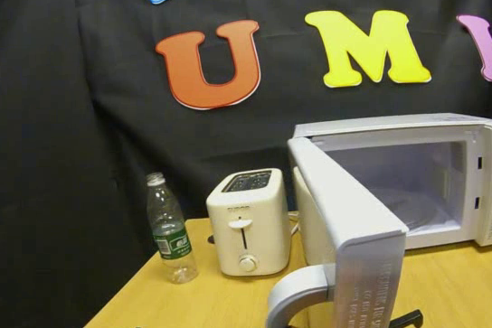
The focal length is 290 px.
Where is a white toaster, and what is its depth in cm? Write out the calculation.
Pixel: (246, 200)
Endpoints: (212, 229), (288, 218)
Size in pixels = sqrt((288 - 212)^2 + (229 - 218)^2) = 77 px
Real size: about 12.0 cm
Depth = focal length * real size / size in pixels = 290 * 12.0 / 77 = 45.2 cm
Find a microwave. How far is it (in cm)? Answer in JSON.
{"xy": [435, 161], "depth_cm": 44.8}
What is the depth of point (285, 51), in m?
0.675
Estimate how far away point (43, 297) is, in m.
0.663
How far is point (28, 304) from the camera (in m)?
0.629
